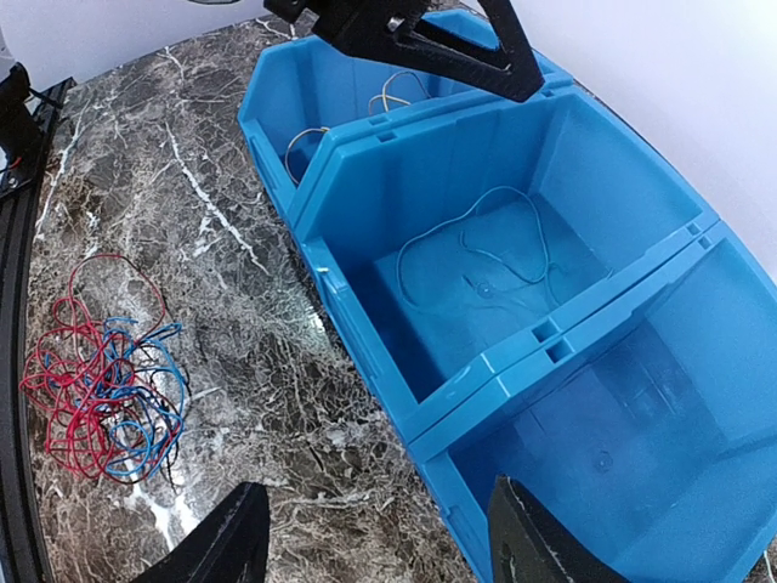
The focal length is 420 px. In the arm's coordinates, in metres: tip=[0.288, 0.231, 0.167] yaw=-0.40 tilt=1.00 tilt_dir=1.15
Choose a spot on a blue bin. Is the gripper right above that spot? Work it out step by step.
Blue bin: at (637, 425)
Going straight down, the gripper lands at: (372, 514)
Error right in the image ≈ 0.188 m
Error up in the image ≈ 0.044 m
Image right, in the arm's axes = (cos(yaw), sin(yaw)) = (cos(-0.40), sin(-0.40)) = (0.921, -0.389)
Image up, in the arm's axes = (-sin(yaw), cos(yaw)) = (0.389, 0.921)
Move = error right × image right + error up × image up = 0.188 × (0.921, -0.389) + 0.044 × (0.389, 0.921) = (0.190, -0.033) m
New position = tip + move = (0.288, 0.231) + (0.190, -0.033) = (0.478, 0.198) m
Distance to move = √(0.190² + (-0.033)²) = 0.193 m
Lined up (within 0.02 m)? 0.193 ≥ 0.02, so no
